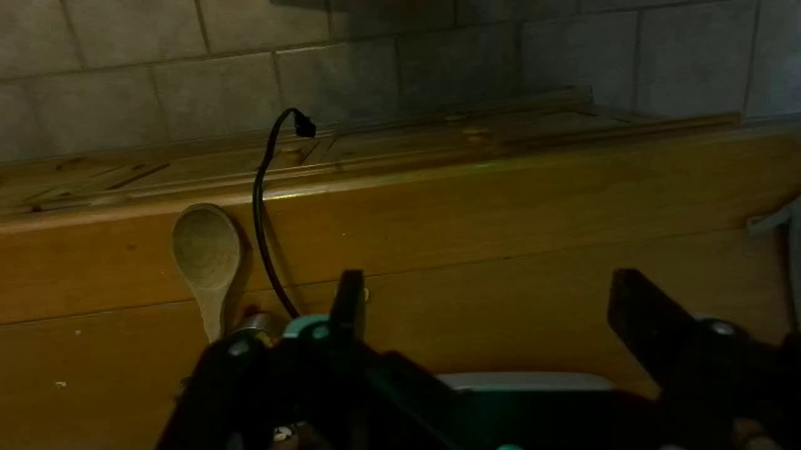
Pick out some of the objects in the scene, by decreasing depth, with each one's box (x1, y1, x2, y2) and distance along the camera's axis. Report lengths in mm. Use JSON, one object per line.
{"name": "black cable", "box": [252, 108, 316, 318], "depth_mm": 573}
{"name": "wooden spoon", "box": [172, 204, 243, 342], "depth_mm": 389}

